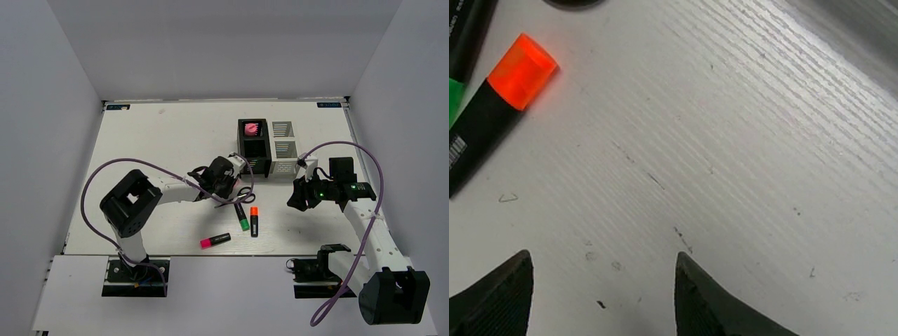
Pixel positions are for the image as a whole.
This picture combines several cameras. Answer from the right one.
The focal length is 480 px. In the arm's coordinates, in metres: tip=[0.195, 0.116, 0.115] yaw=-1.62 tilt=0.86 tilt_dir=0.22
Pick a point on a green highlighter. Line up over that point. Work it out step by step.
Green highlighter: at (456, 34)
Going straight down, the gripper lands at: (669, 228)
Error right in the image: about -0.118 m
Error up in the image: about 0.104 m
Image right, in the arm's axes = (cos(yaw), sin(yaw)) = (cos(-1.62), sin(-1.62)) = (-0.049, -0.999)
Image up, in the arm's axes = (-sin(yaw), cos(yaw)) = (0.999, -0.049)
Move = error right * image right + error up * image up = -0.118 * (-0.049, -0.999) + 0.104 * (0.999, -0.049) = (0.110, 0.113) m
Target = tip + move = (0.195, 0.116) + (0.110, 0.113) = (0.305, 0.229) m
Distance to move = sqrt(0.110^2 + 0.113^2) = 0.158 m
Already lined up (within 0.02 m)? 0.158 >= 0.02, so no
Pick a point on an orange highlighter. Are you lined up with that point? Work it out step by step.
Orange highlighter: at (487, 119)
Going straight down, the gripper lands at: (669, 228)
Error right in the image: about -0.100 m
Error up in the image: about 0.057 m
Image right, in the arm's axes = (cos(yaw), sin(yaw)) = (cos(-1.62), sin(-1.62)) = (-0.049, -0.999)
Image up, in the arm's axes = (-sin(yaw), cos(yaw)) = (0.999, -0.049)
Move = error right * image right + error up * image up = -0.100 * (-0.049, -0.999) + 0.057 * (0.999, -0.049) = (0.062, 0.097) m
Target = tip + move = (0.195, 0.116) + (0.062, 0.097) = (0.257, 0.213) m
Distance to move = sqrt(0.062^2 + 0.097^2) = 0.115 m
Lined up (within 0.02 m)? 0.115 >= 0.02, so no
